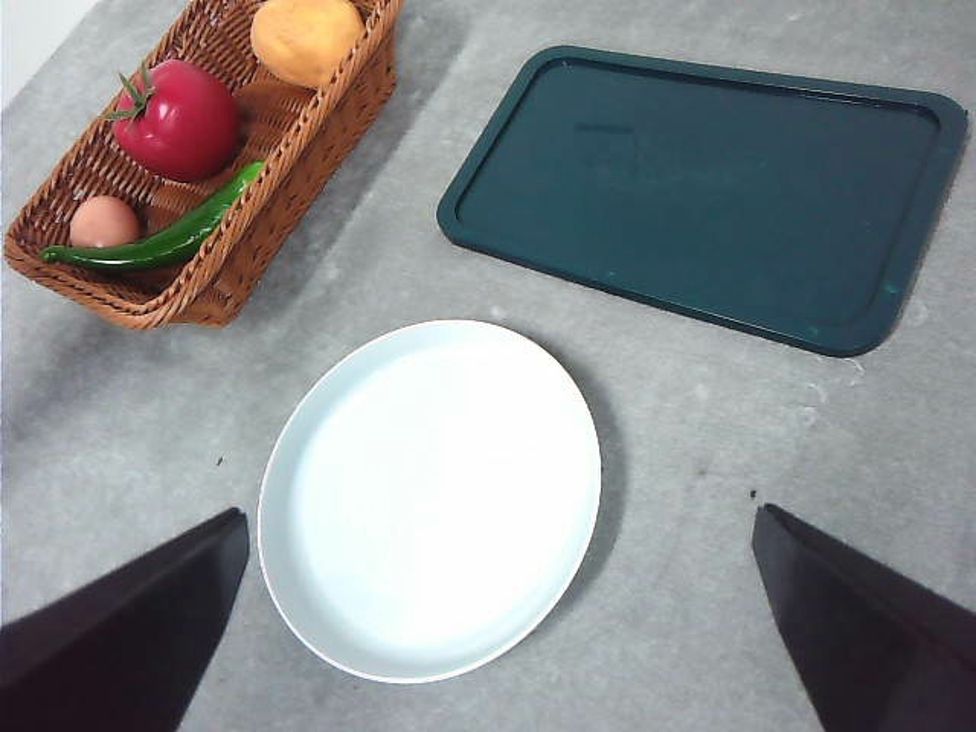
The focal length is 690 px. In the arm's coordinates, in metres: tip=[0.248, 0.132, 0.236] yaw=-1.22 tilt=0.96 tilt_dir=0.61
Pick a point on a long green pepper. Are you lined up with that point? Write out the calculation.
Long green pepper: pixel (160, 235)
Spot straight below the gripper: (669, 677)
Offset right in the image ≈ -0.288 m
Offset up in the image ≈ 0.268 m
Image right, in the arm's axes = (cos(yaw), sin(yaw)) = (cos(-1.22), sin(-1.22)) = (0.344, -0.939)
Image up, in the arm's axes = (-sin(yaw), cos(yaw)) = (0.939, 0.344)
Move = offset right · image right + offset up · image up = -0.288 · (0.344, -0.939) + 0.268 · (0.939, 0.344) = (0.153, 0.363) m
New position = tip + move = (0.248, 0.132) + (0.153, 0.363) = (0.401, 0.495) m
Distance to move = √(0.153² + 0.363²) = 0.394 m
Lined up (within 0.02 m)? 0.394 ≥ 0.02, so no
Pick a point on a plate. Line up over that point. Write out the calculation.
Plate: pixel (430, 494)
Spot straight below the gripper: (669, 677)
Offset right in the image ≈ -0.109 m
Offset up in the image ≈ 0.088 m
Image right, in the arm's axes = (cos(yaw), sin(yaw)) = (cos(-1.22), sin(-1.22)) = (0.344, -0.939)
Image up, in the arm's axes = (-sin(yaw), cos(yaw)) = (0.939, 0.344)
Move = offset right · image right + offset up · image up = -0.109 · (0.344, -0.939) + 0.088 · (0.939, 0.344) = (0.045, 0.133) m
New position = tip + move = (0.248, 0.132) + (0.045, 0.133) = (0.293, 0.265) m
Distance to move = √(0.045² + 0.133²) = 0.140 m
Lined up already (within 0.02 m)? 0.140 ≥ 0.02, so no
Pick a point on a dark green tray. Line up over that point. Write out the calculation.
Dark green tray: pixel (702, 189)
Spot straight below the gripper: (669, 677)
Offset right in the image ≈ 0.052 m
Offset up in the image ≈ 0.248 m
Image right, in the arm's axes = (cos(yaw), sin(yaw)) = (cos(-1.22), sin(-1.22)) = (0.344, -0.939)
Image up, in the arm's axes = (-sin(yaw), cos(yaw)) = (0.939, 0.344)
Move = offset right · image right + offset up · image up = 0.052 · (0.344, -0.939) + 0.248 · (0.939, 0.344) = (0.251, 0.036) m
New position = tip + move = (0.248, 0.132) + (0.251, 0.036) = (0.499, 0.168) m
Distance to move = √(0.251² + 0.036²) = 0.254 m
Lined up already (within 0.02 m)? 0.254 ≥ 0.02, so no
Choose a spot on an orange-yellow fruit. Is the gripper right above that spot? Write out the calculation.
Orange-yellow fruit: pixel (307, 37)
Spot straight below the gripper: (669, 677)
Offset right in the image ≈ -0.179 m
Offset up in the image ≈ 0.389 m
Image right, in the arm's axes = (cos(yaw), sin(yaw)) = (cos(-1.22), sin(-1.22)) = (0.344, -0.939)
Image up, in the arm's axes = (-sin(yaw), cos(yaw)) = (0.939, 0.344)
Move = offset right · image right + offset up · image up = -0.179 · (0.344, -0.939) + 0.389 · (0.939, 0.344) = (0.304, 0.302) m
New position = tip + move = (0.248, 0.132) + (0.304, 0.302) = (0.552, 0.434) m
Distance to move = √(0.304² + 0.302²) = 0.429 m
Lined up (within 0.02 m)? 0.429 ≥ 0.02, so no
